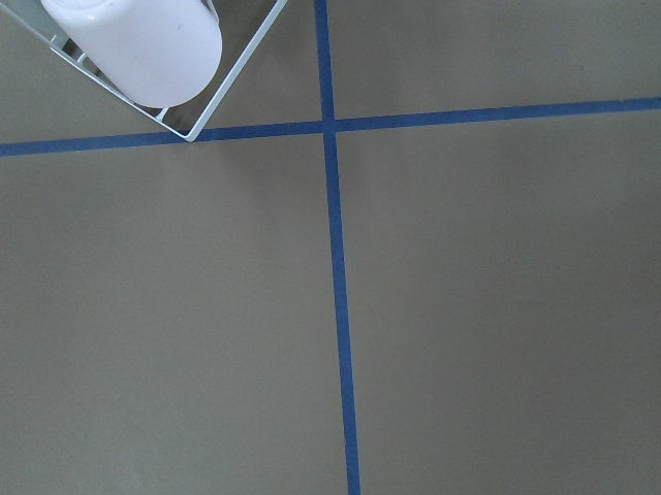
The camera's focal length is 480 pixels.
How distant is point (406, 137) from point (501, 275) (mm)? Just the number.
135
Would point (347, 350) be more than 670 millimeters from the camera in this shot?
No.
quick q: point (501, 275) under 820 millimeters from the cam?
Yes.
